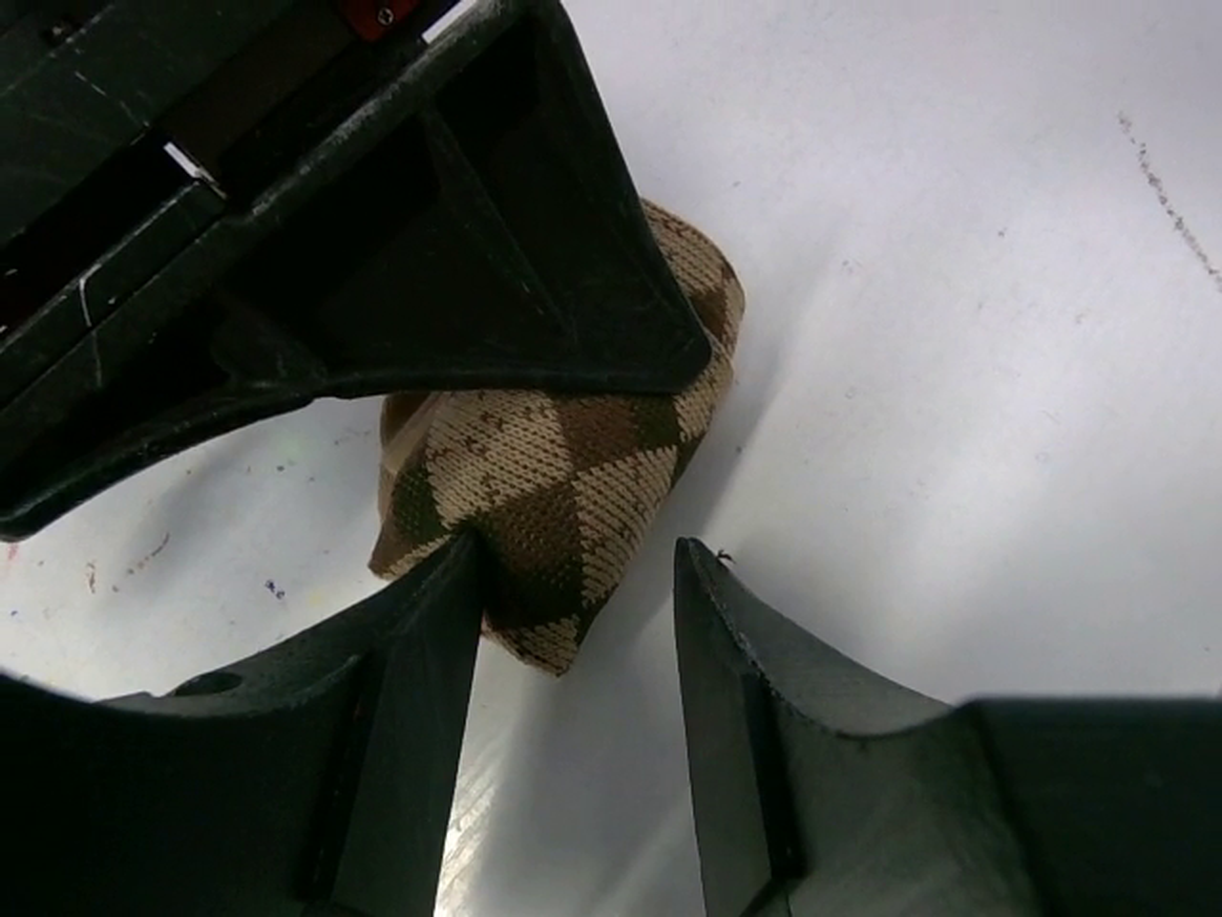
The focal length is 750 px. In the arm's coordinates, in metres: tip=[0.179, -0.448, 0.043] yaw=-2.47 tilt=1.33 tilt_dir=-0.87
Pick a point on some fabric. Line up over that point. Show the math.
Fabric: at (562, 478)
Where the gripper would land: (578, 552)
Gap right in the image ≈ -0.001 m
Gap up in the image ≈ 0.007 m
Image right, in the arm's axes = (cos(yaw), sin(yaw)) = (cos(-2.47), sin(-2.47)) = (-0.783, -0.622)
Image up, in the arm's axes = (-sin(yaw), cos(yaw)) = (0.622, -0.783)
Move = gap right * image right + gap up * image up = -0.001 * (-0.783, -0.622) + 0.007 * (0.622, -0.783) = (0.005, -0.005) m
New position = tip + move = (0.179, -0.448) + (0.005, -0.005) = (0.184, -0.453) m
Length of the move = sqrt(0.005^2 + (-0.005)^2) = 0.007 m
Lined up to begin with (within 0.02 m)? 0.007 < 0.02, so yes
